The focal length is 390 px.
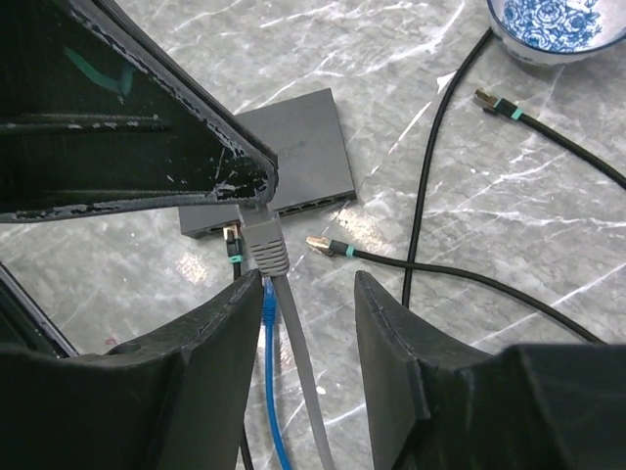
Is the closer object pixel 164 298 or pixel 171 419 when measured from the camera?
pixel 171 419

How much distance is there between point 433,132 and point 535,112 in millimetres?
89

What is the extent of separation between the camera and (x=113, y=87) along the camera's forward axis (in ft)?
0.336

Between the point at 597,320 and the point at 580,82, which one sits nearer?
the point at 597,320

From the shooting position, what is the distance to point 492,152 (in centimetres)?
33.1

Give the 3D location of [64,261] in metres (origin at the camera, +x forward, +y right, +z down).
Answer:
(0.387, -0.260, 0.029)

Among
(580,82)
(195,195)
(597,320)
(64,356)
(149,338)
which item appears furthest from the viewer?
(64,356)

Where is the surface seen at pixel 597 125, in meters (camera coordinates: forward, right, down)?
(0.319, 0.232, -0.090)

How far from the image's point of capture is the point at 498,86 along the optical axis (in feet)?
1.119

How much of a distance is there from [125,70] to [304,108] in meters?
0.255

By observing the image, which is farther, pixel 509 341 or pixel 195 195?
pixel 509 341

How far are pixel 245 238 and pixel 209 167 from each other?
0.029 m

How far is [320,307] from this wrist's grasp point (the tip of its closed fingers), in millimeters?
187

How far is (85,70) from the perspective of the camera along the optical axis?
99 millimetres

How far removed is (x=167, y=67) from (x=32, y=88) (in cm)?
3.4

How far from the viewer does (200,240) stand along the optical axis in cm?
36.4

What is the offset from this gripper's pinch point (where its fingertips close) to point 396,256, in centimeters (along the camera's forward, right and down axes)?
(17.9, 7.0, 0.1)

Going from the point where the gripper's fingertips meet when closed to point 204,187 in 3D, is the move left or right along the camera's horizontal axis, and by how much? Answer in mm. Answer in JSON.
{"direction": "left", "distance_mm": 30}

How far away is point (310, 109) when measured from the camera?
34.2 cm

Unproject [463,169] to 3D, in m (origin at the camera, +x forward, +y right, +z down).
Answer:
(0.332, 0.124, -0.055)

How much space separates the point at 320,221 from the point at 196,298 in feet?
0.440

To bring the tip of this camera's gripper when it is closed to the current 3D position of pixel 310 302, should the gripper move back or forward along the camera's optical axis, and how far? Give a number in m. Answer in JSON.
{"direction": "forward", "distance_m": 0.184}

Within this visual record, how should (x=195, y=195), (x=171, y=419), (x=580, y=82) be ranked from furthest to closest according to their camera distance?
(x=580, y=82)
(x=195, y=195)
(x=171, y=419)

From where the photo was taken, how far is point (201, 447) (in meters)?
0.077

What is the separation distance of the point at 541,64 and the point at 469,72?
0.199 feet

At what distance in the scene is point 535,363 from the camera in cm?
3.3

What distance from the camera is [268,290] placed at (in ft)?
1.095
